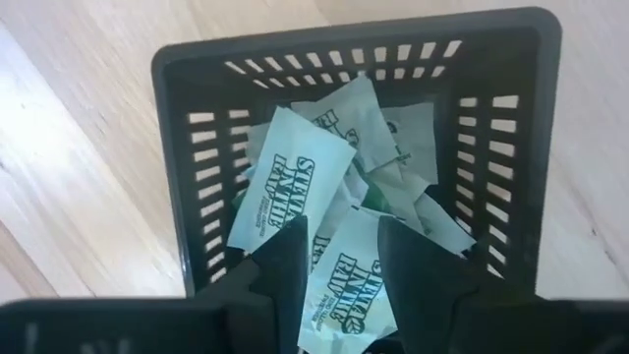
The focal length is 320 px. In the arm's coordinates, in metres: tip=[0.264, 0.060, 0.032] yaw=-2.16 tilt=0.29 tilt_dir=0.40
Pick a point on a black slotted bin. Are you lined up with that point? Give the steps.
Black slotted bin: at (187, 147)
Going straight down, the gripper lands at: (346, 225)
Error right in the picture ~ -0.054 m
Error up in the picture ~ 0.027 m
Picture right, in the arm's axes = (cos(yaw), sin(yaw)) = (cos(-2.16), sin(-2.16)) = (-0.556, -0.831)
Picture up, in the arm's axes = (-sin(yaw), cos(yaw)) = (0.831, -0.556)
Move = error right * picture right + error up * picture up = -0.054 * (-0.556, -0.831) + 0.027 * (0.831, -0.556) = (0.052, 0.030) m
Target = tip + move = (0.264, 0.060) + (0.052, 0.030) = (0.316, 0.090) m
Length of the move = sqrt(0.052**2 + 0.030**2) = 0.060 m
Lined up (within 0.02 m)? 0.060 >= 0.02, so no
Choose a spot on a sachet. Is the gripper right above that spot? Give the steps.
Sachet: at (346, 285)
Going straight down, the gripper lands at: (346, 225)
Error right in the picture ~ 0.001 m
Error up in the picture ~ -0.023 m
Picture right, in the arm's axes = (cos(yaw), sin(yaw)) = (cos(-2.16), sin(-2.16)) = (-0.556, -0.831)
Picture up, in the arm's axes = (-sin(yaw), cos(yaw)) = (0.831, -0.556)
Move = error right * picture right + error up * picture up = 0.001 * (-0.556, -0.831) + (-0.023) * (0.831, -0.556) = (-0.020, 0.012) m
Target = tip + move = (0.264, 0.060) + (-0.020, 0.012) = (0.244, 0.072) m
Length of the move = sqrt((-0.020)**2 + 0.012**2) = 0.023 m
Lined up (within 0.02 m)? 0.023 >= 0.02, so no
